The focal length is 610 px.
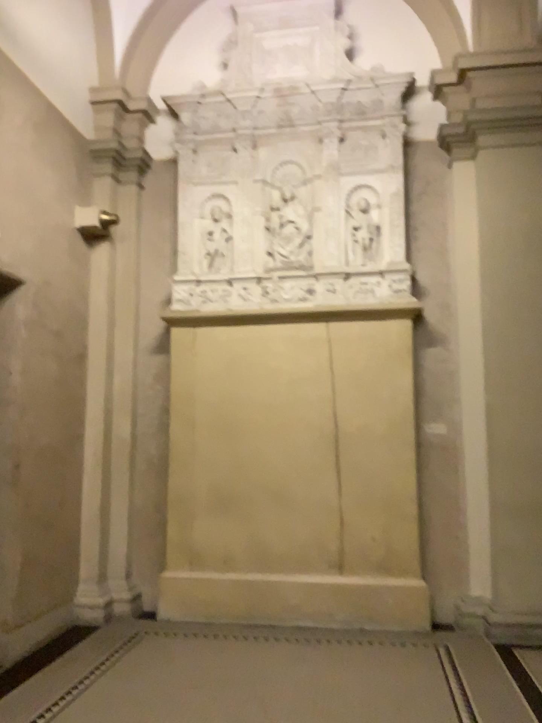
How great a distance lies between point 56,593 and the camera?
4777 millimetres

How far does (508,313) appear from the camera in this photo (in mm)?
4844

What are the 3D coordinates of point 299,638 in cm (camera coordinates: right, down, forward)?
(21, 212, 463)

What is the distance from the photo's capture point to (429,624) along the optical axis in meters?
4.96

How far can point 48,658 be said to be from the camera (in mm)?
4262

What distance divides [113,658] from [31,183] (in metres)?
3.50

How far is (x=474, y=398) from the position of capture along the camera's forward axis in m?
4.98

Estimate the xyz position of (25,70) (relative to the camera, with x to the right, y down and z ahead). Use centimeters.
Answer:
(-183, -214, 451)

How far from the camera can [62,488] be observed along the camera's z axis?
196 inches

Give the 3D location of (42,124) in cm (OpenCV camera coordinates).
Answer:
(-181, -185, 479)

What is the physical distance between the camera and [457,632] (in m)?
4.72

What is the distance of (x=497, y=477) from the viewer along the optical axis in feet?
15.8

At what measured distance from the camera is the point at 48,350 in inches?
189

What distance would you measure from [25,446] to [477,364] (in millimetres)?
3565
